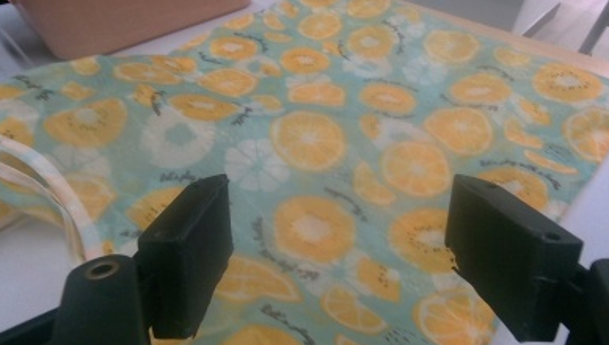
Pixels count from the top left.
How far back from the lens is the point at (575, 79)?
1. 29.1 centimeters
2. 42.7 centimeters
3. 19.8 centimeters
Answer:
1.
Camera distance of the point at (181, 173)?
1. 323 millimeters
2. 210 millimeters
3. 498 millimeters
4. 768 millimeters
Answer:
2.
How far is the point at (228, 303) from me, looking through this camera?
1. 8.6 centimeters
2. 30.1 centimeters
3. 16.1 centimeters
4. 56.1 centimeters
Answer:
3.
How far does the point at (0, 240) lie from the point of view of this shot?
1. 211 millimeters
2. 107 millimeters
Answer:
1.
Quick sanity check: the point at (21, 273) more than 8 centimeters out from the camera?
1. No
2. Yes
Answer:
2.
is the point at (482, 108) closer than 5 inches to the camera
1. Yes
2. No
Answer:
2.
